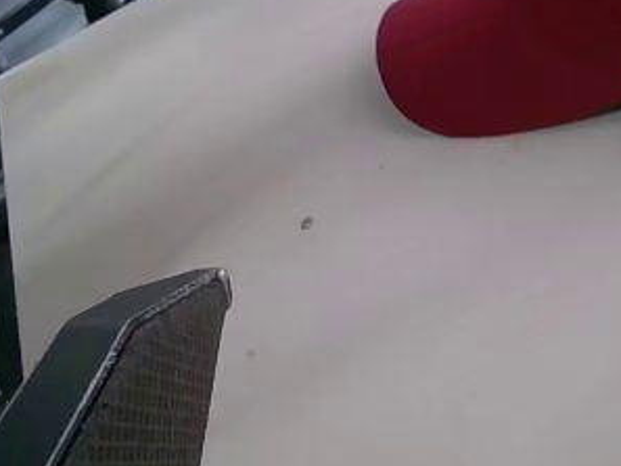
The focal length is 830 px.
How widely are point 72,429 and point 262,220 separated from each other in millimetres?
366

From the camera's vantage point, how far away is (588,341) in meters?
0.297

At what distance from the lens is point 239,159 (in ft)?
1.570

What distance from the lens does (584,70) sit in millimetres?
380

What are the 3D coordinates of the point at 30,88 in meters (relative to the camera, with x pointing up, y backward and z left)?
(0.116, -0.686, 0.222)

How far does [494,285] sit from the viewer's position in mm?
336

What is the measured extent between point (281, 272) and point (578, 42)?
178 mm

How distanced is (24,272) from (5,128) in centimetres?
20.2

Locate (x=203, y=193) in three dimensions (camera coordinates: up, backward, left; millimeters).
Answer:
(22, -470, 58)

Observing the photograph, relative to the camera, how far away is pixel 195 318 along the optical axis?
92 mm

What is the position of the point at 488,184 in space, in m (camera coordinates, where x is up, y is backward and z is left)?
(0.023, -0.382, -0.083)

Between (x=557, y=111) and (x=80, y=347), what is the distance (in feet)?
1.152

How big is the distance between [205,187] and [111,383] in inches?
15.96

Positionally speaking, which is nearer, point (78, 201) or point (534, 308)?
point (534, 308)

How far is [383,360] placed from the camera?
33.1cm

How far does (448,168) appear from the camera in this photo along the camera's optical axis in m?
0.403

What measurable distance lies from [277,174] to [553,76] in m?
0.156

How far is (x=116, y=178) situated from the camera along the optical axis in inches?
20.54

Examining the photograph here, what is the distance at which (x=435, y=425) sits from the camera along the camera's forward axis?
0.981 ft
